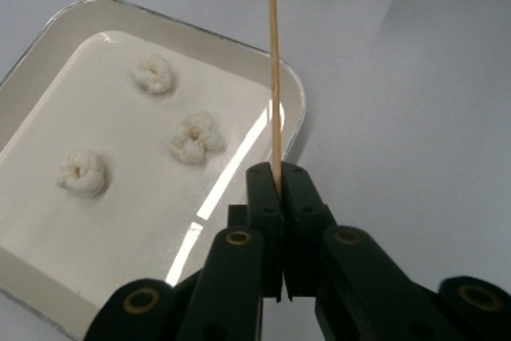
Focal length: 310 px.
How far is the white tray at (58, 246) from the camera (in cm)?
14.4
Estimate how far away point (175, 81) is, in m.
0.171
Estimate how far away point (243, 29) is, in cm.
18.1
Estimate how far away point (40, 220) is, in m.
0.154
